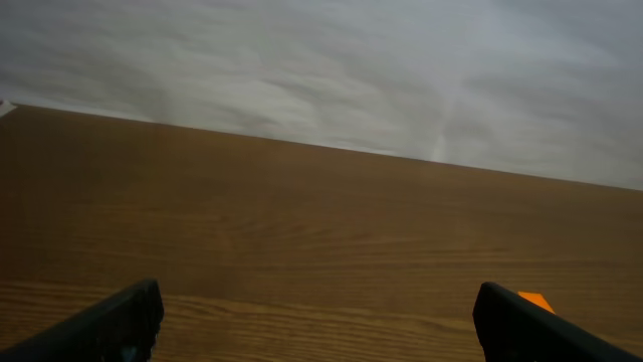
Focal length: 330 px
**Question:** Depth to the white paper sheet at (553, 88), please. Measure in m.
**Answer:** Roughly 0.597 m.

